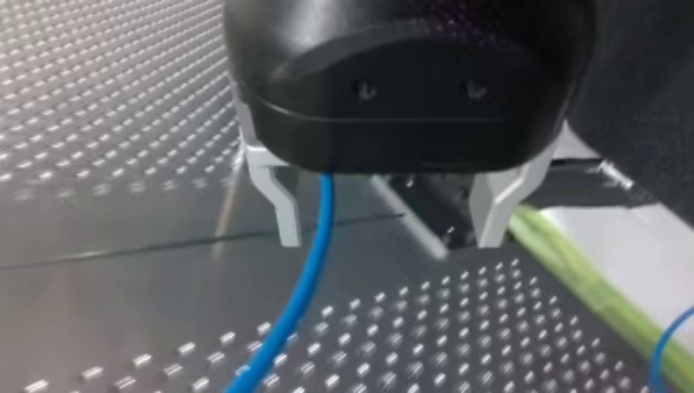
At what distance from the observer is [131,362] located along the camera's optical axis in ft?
0.72

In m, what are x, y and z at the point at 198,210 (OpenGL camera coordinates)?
(-0.098, 0.001, -0.316)

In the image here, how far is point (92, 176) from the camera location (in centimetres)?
30.7

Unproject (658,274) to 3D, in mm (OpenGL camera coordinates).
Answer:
(282, -57, -461)

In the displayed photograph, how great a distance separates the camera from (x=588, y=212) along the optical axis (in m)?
0.52

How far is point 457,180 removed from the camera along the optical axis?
467 mm

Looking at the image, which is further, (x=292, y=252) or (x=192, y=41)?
(x=192, y=41)

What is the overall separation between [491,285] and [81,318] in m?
0.26

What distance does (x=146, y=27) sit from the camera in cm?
50.7

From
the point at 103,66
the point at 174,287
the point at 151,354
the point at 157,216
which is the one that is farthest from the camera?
the point at 103,66

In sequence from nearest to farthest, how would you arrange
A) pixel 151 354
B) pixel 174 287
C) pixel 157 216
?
pixel 151 354, pixel 174 287, pixel 157 216

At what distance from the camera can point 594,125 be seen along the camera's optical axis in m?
0.69

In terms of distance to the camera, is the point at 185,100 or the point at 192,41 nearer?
the point at 185,100

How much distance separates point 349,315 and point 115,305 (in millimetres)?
123

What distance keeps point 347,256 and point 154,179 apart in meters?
0.14

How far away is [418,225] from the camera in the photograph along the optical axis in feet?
1.26

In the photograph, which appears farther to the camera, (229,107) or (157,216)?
(229,107)

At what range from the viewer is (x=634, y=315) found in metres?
0.39

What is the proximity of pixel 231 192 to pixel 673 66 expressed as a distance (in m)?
0.55

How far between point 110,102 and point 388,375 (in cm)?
28.7

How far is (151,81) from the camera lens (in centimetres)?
42.4

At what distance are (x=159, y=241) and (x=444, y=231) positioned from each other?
0.679 feet

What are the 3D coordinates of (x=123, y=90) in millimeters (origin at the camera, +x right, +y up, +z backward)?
(-184, 97, -401)
